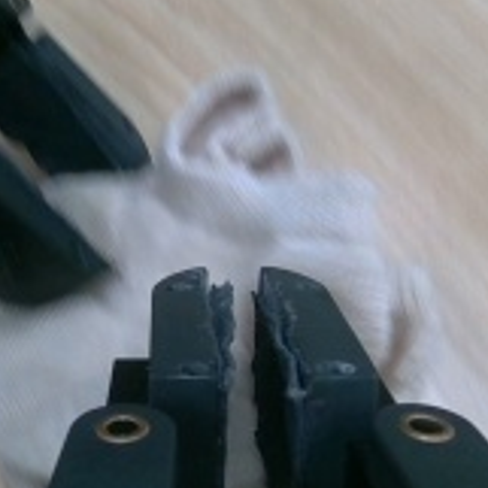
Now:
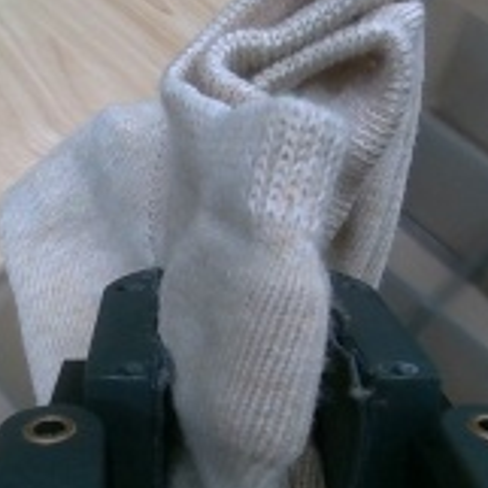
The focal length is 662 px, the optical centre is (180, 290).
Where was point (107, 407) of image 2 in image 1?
on the gripper
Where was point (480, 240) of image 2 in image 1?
out of view
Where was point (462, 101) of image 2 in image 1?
out of view
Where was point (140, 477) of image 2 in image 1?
on the gripper
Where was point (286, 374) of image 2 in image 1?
moved
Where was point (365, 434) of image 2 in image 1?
on the gripper
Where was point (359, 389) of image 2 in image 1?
on the gripper
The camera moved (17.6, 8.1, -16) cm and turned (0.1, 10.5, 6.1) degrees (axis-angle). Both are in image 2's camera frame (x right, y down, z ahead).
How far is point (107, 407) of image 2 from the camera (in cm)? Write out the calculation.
In image 1: it moves with the camera, so can't triangulate
Depth: about 7.4 cm
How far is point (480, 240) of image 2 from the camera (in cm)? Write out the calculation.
In image 1: out of view, so can't triangulate
Depth: about 26.0 cm
